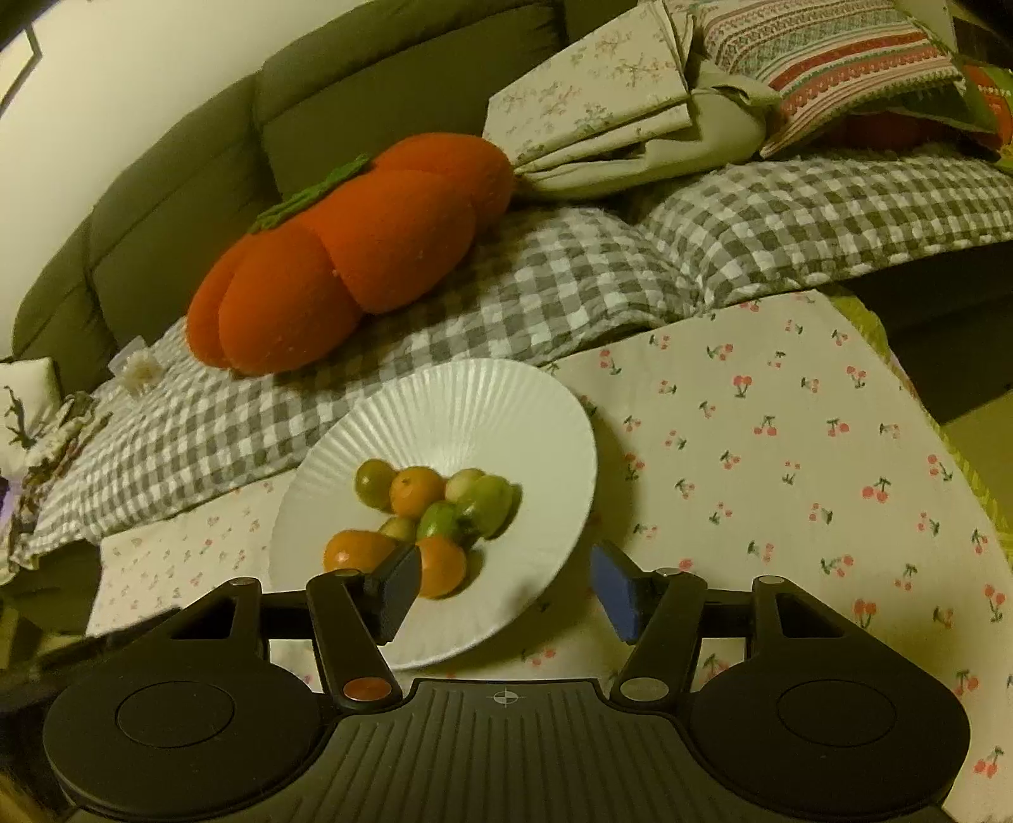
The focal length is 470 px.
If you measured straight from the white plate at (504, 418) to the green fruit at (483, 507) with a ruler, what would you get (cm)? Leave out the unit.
7.0
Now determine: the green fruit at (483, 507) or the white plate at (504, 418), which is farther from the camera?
white plate
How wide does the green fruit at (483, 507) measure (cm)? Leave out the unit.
2.6
